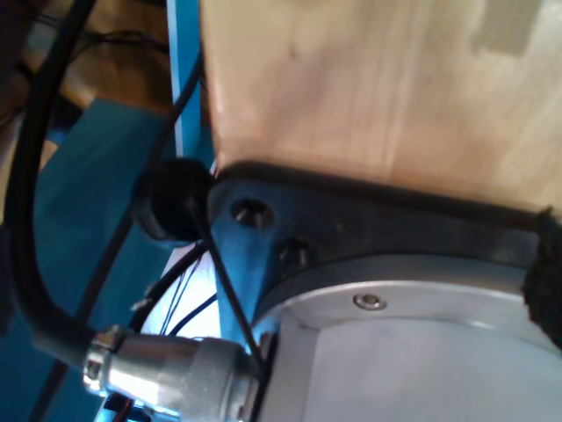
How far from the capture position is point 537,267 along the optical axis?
12.5cm

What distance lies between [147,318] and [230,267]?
0.078 meters

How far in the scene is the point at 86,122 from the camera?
4.132 feet

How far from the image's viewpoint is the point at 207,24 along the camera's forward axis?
0.357ft

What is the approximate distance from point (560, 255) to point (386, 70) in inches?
2.29

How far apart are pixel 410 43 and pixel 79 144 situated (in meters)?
1.206

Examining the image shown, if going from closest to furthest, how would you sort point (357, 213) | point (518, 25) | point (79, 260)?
point (518, 25)
point (357, 213)
point (79, 260)

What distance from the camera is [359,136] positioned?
12.1 centimetres

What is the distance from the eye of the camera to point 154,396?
0.149 meters

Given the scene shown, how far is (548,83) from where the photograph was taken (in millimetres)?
101

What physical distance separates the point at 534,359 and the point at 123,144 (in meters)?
1.167

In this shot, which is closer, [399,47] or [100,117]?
[399,47]

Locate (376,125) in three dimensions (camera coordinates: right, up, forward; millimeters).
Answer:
(21, 19, 117)

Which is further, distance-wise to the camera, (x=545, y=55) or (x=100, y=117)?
(x=100, y=117)

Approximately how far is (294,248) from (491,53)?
72 millimetres

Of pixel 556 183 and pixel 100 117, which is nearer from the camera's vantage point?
pixel 556 183

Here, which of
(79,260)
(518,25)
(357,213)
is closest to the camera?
(518,25)

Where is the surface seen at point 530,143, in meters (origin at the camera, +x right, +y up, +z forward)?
(0.052, 0.015, 0.112)

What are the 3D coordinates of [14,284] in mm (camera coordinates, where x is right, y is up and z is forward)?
(-83, -22, 170)

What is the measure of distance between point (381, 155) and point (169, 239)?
64 millimetres

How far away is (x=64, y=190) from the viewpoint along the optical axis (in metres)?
1.105

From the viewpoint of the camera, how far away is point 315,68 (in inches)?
4.34

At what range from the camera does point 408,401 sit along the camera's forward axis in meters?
0.120
